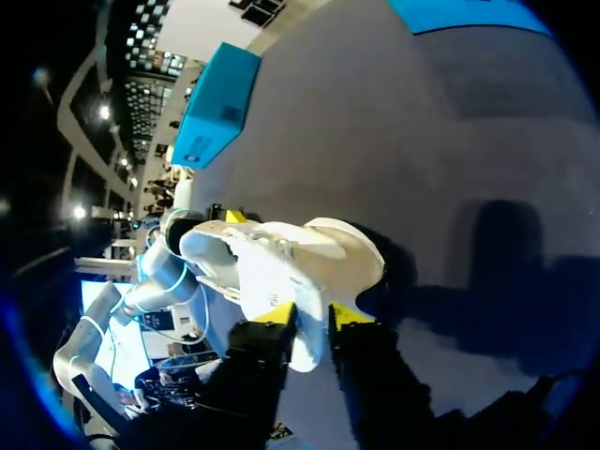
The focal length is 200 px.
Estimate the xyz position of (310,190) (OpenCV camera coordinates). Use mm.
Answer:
(-3, -47, 231)

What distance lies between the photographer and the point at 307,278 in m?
0.10

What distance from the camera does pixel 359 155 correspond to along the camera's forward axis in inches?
7.28

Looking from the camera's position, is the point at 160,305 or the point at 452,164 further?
the point at 160,305

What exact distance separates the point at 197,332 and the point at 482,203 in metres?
4.74

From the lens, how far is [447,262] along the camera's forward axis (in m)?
0.12

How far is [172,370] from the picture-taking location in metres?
1.04

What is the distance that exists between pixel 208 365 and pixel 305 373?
61.94 inches

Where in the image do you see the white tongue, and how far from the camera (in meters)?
(310, 333), 0.100 meters

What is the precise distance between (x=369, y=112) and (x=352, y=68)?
0.09m

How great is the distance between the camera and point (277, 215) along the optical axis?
27.6 centimetres

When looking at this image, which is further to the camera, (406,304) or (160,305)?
(160,305)

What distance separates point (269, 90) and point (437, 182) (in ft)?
1.26

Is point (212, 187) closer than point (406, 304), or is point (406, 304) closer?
point (406, 304)

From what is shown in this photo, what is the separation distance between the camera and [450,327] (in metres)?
0.11

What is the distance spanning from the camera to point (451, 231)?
4.85 inches

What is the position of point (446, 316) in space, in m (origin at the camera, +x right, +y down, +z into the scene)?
(0.104, 0.067, 0.118)

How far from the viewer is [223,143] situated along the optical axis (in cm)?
45.9
